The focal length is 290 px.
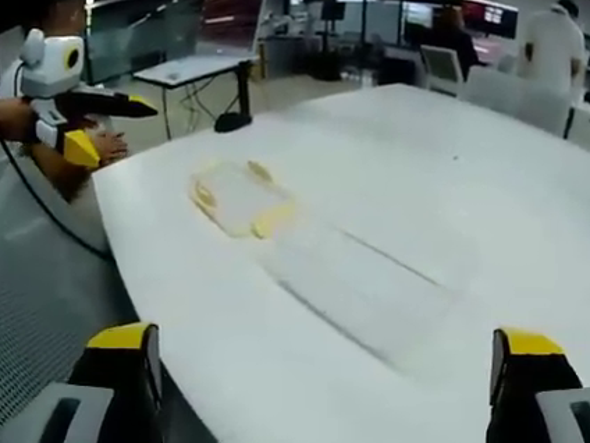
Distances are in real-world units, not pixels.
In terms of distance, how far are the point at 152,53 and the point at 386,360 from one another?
578.2 centimetres

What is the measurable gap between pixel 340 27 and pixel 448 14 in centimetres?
287.8

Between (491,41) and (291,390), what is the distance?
3.659 meters

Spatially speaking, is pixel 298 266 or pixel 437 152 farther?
pixel 437 152

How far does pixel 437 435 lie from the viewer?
16.0cm

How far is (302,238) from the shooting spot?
1.144ft

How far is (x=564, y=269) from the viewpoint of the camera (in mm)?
264

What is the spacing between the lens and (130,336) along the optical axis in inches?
3.62

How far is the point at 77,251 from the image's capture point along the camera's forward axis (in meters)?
0.273

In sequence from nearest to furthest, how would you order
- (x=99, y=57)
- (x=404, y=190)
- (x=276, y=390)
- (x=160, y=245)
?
(x=276, y=390) < (x=160, y=245) < (x=404, y=190) < (x=99, y=57)

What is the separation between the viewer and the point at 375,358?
224 mm

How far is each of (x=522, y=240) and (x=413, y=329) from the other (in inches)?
9.04

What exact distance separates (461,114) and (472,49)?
1.654 meters

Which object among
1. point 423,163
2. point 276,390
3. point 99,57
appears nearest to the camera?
point 276,390

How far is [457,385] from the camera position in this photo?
191 mm

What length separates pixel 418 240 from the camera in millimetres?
337

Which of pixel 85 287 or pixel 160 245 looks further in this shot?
pixel 160 245

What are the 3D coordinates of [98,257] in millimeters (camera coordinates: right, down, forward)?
(-247, 48, 308)

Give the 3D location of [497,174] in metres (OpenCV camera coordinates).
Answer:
(0.388, -0.084, 0.465)

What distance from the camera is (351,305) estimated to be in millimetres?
270

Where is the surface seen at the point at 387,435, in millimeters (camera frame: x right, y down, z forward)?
(63, 161, 169)

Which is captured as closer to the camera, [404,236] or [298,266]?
[298,266]

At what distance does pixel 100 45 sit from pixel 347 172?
18.359 ft
